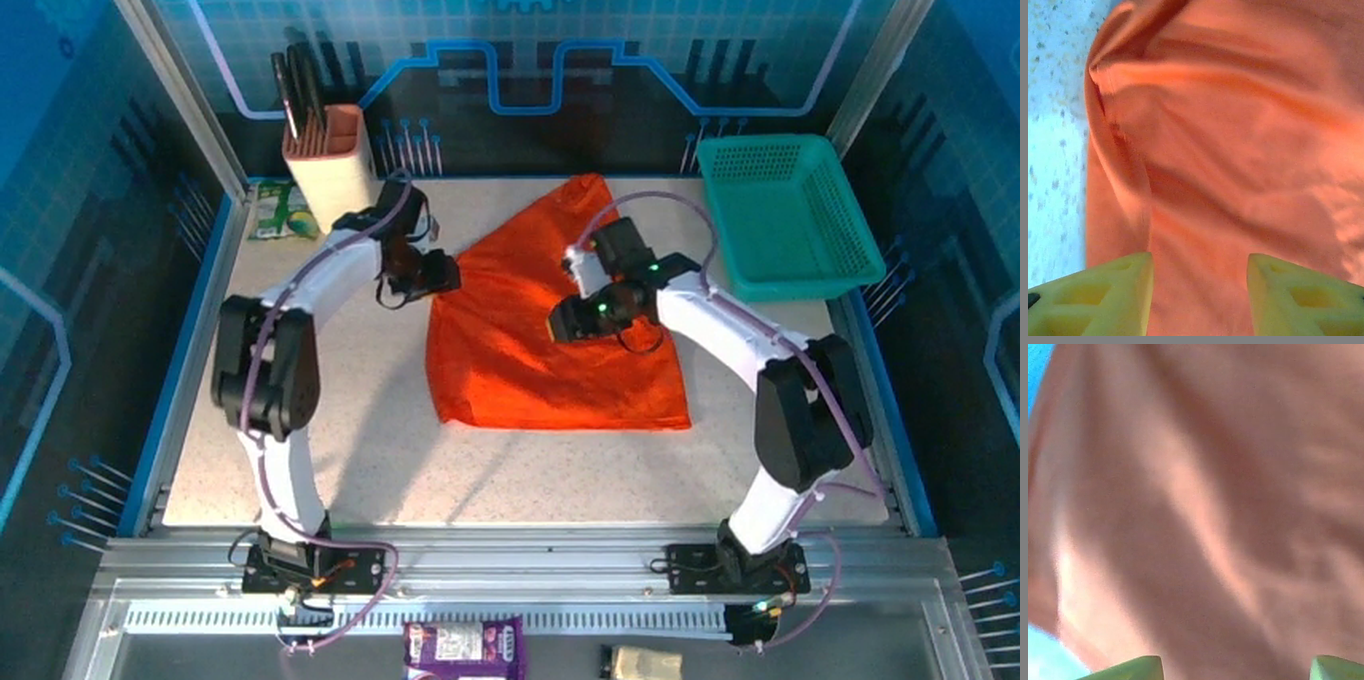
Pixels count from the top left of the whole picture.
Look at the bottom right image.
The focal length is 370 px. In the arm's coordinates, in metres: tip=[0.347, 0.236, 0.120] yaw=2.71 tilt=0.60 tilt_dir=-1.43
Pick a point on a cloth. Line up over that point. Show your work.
Cloth: at (1286, 476)
Where the gripper would land: (1308, 608)
Gap right in the image ≈ -0.009 m
Gap up in the image ≈ 0.071 m
Image right, in the arm's axes = (cos(yaw), sin(yaw)) = (cos(2.71), sin(2.71)) = (-0.908, 0.418)
Image up, in the arm's axes = (-sin(yaw), cos(yaw)) = (-0.418, -0.908)
Move = gap right * image right + gap up * image up = -0.009 * (-0.908, 0.418) + 0.071 * (-0.418, -0.908) = (-0.022, -0.068) m
New position = tip + move = (0.347, 0.236) + (-0.022, -0.068) = (0.325, 0.168) m
Distance to move = sqrt((-0.022)^2 + (-0.068)^2) = 0.071 m
Already lined up (within 0.02 m)? 0.071 >= 0.02, so no
